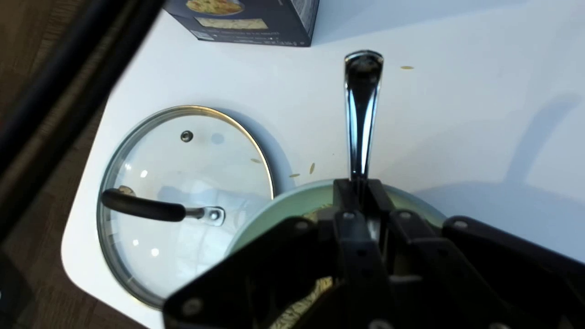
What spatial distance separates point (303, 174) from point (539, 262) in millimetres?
177

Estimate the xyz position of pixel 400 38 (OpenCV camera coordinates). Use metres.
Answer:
(0.080, -0.096, 0.254)

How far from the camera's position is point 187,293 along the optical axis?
0.09m

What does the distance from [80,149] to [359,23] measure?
4.081 ft

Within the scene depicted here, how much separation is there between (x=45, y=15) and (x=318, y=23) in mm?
1473

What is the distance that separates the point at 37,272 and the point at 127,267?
1238 mm

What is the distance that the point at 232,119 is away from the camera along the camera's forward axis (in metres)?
0.27

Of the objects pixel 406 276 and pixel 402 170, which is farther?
pixel 402 170

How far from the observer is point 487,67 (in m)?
0.23

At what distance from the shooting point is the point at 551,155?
21.8 cm

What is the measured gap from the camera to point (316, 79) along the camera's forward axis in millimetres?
269

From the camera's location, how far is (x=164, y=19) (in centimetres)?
31.7

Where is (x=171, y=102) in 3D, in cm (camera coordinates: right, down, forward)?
(-11.2, -5.7, 30.5)

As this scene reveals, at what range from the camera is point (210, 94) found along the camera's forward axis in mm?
294

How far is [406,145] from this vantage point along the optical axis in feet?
0.80

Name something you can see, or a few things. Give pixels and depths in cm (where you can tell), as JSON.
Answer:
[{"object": "glass lid", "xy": [155, 169]}, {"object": "shiny spoon handle", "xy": [364, 107], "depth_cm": 15.5}]

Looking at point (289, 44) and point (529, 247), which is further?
point (289, 44)
